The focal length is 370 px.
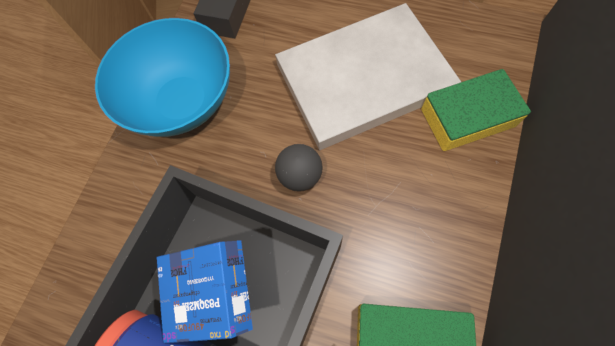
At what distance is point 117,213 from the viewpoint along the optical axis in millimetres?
465

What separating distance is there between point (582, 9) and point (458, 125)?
175mm

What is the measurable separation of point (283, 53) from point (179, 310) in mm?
344

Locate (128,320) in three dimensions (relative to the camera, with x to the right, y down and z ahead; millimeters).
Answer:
(-172, 142, 358)

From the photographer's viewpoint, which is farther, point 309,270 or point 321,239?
point 309,270

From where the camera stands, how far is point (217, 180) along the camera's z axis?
1.554 ft

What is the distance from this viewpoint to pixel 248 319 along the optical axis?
323mm

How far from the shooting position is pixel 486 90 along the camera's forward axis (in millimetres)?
455

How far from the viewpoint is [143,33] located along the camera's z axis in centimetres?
49.5

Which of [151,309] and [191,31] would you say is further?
[191,31]

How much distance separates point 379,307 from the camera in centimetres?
37.4

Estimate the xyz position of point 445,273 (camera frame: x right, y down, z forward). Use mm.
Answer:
(156, 113, 419)

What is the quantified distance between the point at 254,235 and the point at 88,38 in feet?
2.06

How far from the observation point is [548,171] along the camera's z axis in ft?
1.20

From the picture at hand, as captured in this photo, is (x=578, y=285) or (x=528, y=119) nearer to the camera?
(x=578, y=285)

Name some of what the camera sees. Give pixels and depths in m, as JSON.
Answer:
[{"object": "box", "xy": [364, 75], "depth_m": 0.486}, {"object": "bowl", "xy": [163, 77], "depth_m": 0.526}, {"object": "ball", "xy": [298, 167], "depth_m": 0.415}, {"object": "sponge", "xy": [474, 109], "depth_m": 0.447}]

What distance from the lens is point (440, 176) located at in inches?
18.08

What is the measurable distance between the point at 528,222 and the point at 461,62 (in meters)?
0.25
